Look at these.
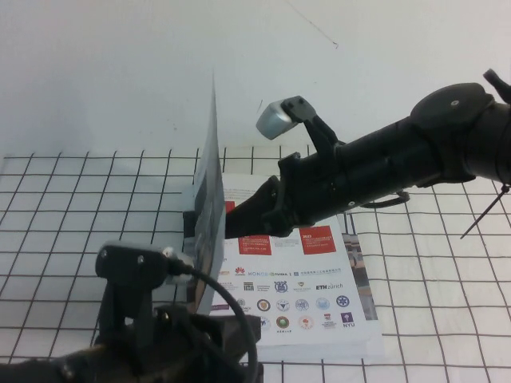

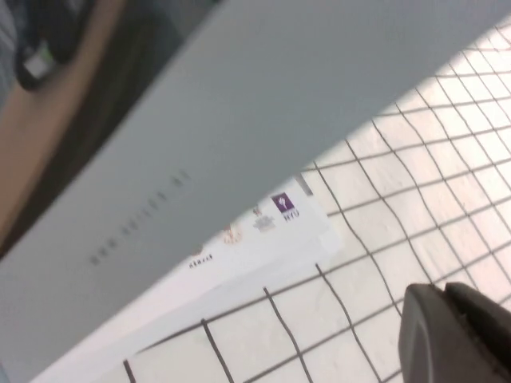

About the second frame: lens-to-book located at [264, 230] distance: 36 cm
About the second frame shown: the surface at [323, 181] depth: 44 cm
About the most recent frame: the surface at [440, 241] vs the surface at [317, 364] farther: the surface at [440, 241]
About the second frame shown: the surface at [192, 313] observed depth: 30 cm
